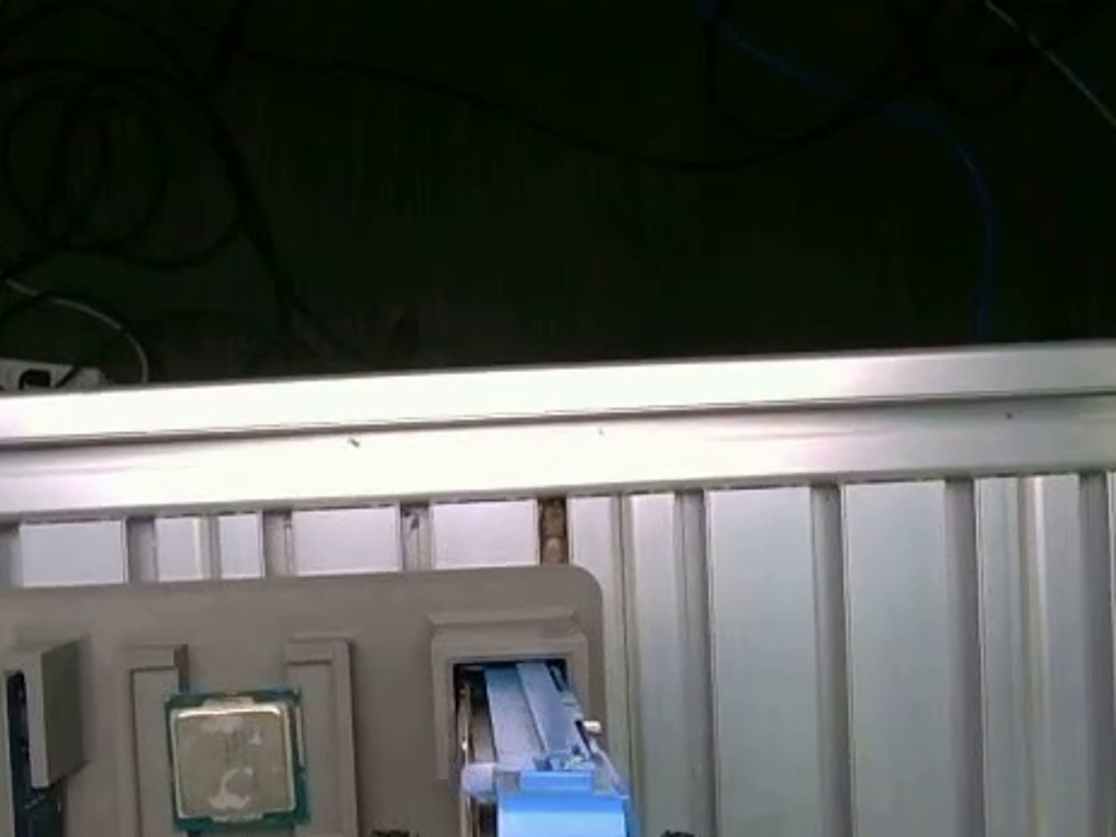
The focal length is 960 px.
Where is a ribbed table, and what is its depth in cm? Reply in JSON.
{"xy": [921, 683], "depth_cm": 27.9}
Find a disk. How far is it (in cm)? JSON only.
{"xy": [560, 828], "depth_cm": 12.2}
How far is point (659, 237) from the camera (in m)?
1.093
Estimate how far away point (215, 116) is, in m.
1.088
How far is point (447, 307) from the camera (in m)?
1.092
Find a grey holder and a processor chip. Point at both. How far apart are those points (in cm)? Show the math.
Grey holder: pixel (512, 601), depth ≈ 26.8 cm
Processor chip: pixel (235, 761), depth ≈ 25.7 cm
Offset in the image plane ≈ 8.6 cm
Depth offset = 26.8 - 25.7 = 1.1 cm
Straight-line distance = √(offset in the image plane² + depth offset²) = √(8.6² + 1.1²) = 8.7 cm
